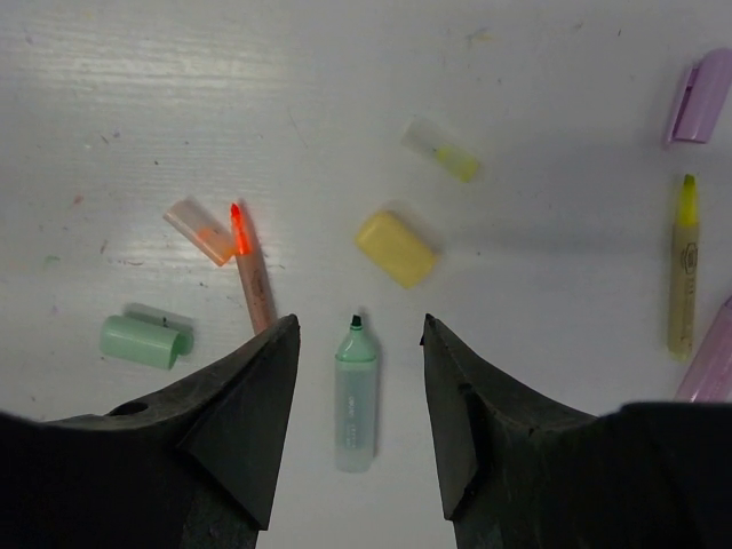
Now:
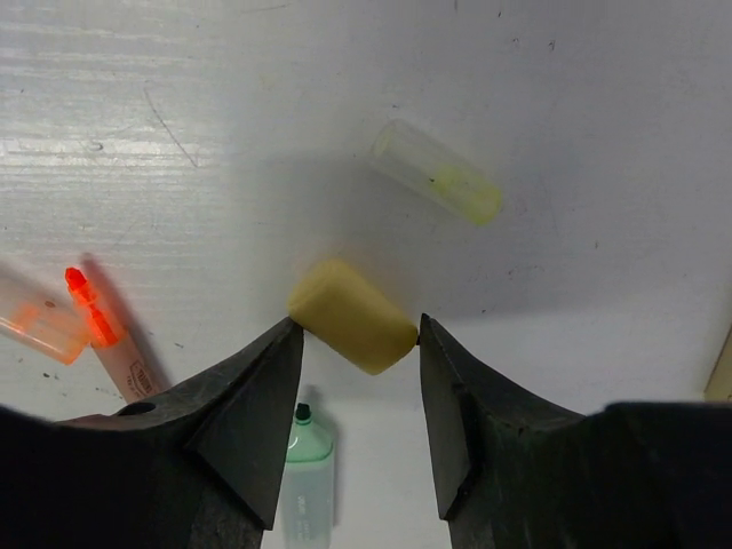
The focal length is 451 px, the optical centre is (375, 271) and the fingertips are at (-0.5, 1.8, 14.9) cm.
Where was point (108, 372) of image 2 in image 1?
[240, 275]
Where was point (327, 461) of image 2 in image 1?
[373, 366]
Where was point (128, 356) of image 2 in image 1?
[254, 265]
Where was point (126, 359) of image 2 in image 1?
[252, 267]
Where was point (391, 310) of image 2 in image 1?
[417, 245]
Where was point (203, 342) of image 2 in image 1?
[298, 260]
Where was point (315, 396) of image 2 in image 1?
[364, 314]
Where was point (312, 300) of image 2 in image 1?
[367, 237]
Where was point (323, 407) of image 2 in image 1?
[370, 324]
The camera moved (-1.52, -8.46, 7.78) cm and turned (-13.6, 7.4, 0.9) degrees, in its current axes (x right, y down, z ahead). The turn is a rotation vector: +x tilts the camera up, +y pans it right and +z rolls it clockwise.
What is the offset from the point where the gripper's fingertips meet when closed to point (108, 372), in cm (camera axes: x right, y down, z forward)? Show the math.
Match in image 1: (240, 275)
Lens distortion: small
Corrected for the turn = (240, 275) rotated by (13.6, -7.4, -0.9) degrees = (168, 166)
Parallax in y = 166 - 372 = -206 px
Pixels from centre = 166 - 271 = -105 px
Depth = (focal length * move down - pixels from centre * move ahead) / parallax = (451 * (-8.46) - (-105) * 7.78) / (-206) = (-3815.46 - (-816.9)) / (-206) = -2998.56 / (-206) = 14.6 cm
Right of the camera: about -8.8 cm
Down from the camera: about 3.3 cm
From the fingertips = (right, down, depth) - fingertips = (-8.8, 3.3, 14.6) - (-0.5, 1.8, 14.9) = (-8.3, 1.5, -0.3) cm
Would closing now pinch that exact spot? no
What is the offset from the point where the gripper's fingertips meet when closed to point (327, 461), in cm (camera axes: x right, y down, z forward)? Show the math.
Match in image 1: (373, 366)
Lens distortion: small
Corrected for the turn = (373, 366) rotated by (13.6, -7.4, -0.9) degrees = (315, 258)
Parallax in y = 258 - 461 = -203 px
Pixels from centre = 258 - 271 = -13 px
Depth = (focal length * move down - pixels from centre * move ahead) / parallax = (451 * (-8.46) - (-13) * 7.78) / (-203) = (-3815.46 - (-101.14)) / (-203) = -3714.32 / (-203) = 18.3 cm
Right of the camera = (x - centre x) * depth / focal length = (327 - 375) * 18.3 / 451 = -1.9 cm
Down from the camera = (y - centre y) * depth / focal length = (461 - 271) * 18.3 / 451 = 7.7 cm
From the fingertips = (right, down, depth) - fingertips = (-1.9, 7.7, 18.3) - (-0.5, 1.8, 14.9) = (-1.4, 5.9, 3.4) cm
Would closing now pinch that exact spot? no
